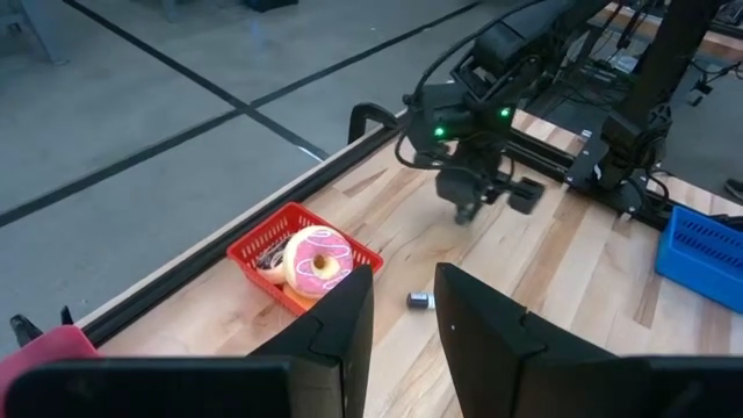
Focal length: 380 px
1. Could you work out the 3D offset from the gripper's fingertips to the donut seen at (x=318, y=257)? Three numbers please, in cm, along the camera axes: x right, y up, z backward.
(-7.3, -3.1, -31.7)
